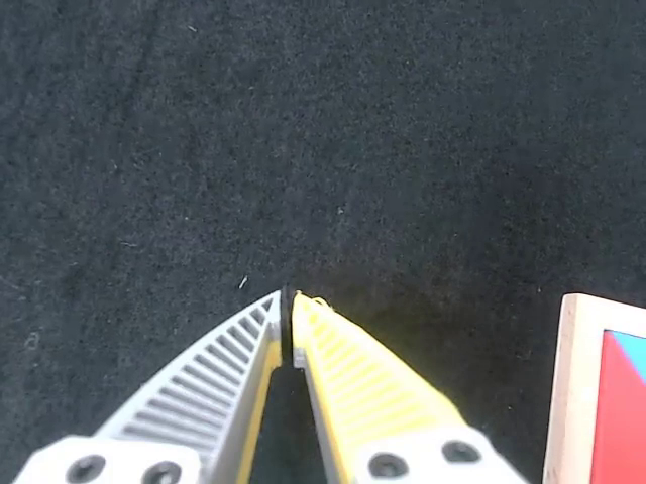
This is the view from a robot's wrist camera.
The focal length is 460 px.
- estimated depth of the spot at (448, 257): 163 mm
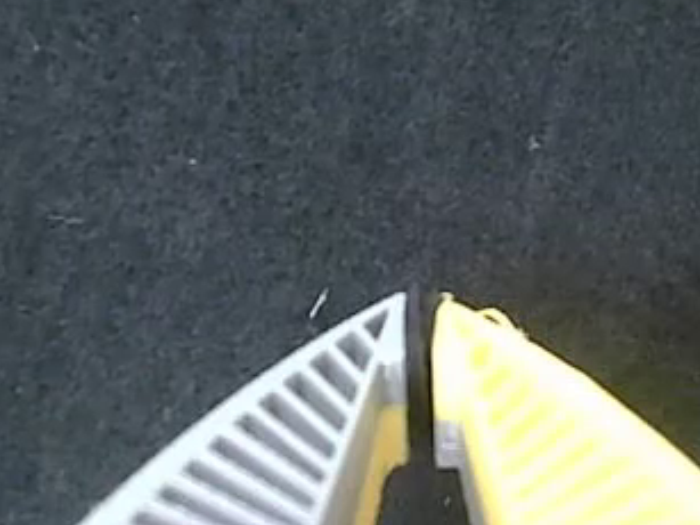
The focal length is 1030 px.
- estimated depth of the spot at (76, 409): 155 mm
